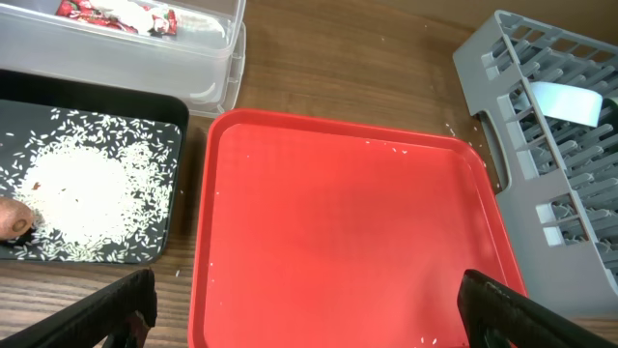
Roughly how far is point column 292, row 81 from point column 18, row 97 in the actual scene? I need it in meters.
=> Roughly 0.318 m in a straight line.
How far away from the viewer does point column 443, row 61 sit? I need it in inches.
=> 23.4 in from the camera.
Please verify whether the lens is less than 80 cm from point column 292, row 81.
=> yes
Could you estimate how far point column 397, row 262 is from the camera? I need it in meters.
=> It's about 0.381 m away.
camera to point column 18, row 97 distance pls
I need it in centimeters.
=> Estimated at 33.0 cm.
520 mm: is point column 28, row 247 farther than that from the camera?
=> no
